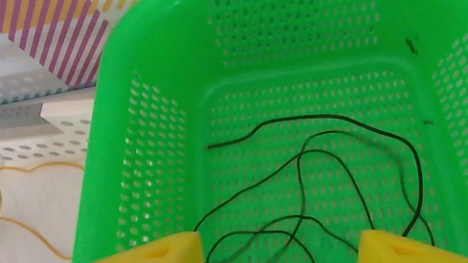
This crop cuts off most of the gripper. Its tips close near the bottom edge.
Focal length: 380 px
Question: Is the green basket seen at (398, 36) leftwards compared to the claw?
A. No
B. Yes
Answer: A.

